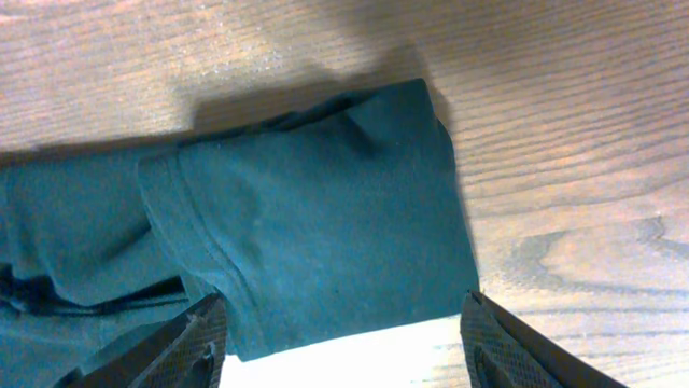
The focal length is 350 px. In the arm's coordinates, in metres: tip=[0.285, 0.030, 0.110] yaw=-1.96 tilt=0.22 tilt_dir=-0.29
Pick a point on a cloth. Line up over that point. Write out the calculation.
Cloth: at (295, 216)
Spot straight below the gripper: (346, 224)
Gap right in the image ≈ -0.026 m
Gap up in the image ≈ 0.005 m
Image right, in the arm's axes = (cos(yaw), sin(yaw)) = (cos(-1.96), sin(-1.96)) = (-0.379, -0.925)
Image up, in the arm's axes = (-sin(yaw), cos(yaw)) = (0.925, -0.379)
Move = gap right × image right + gap up × image up = -0.026 × (-0.379, -0.925) + 0.005 × (0.925, -0.379) = (0.014, 0.022) m
Target = tip + move = (0.285, 0.030) + (0.014, 0.022) = (0.299, 0.052) m
Distance to move = √(0.014² + 0.022²) = 0.026 m
Lined up to begin with (within 0.02 m)? 0.026 ≥ 0.02, so no
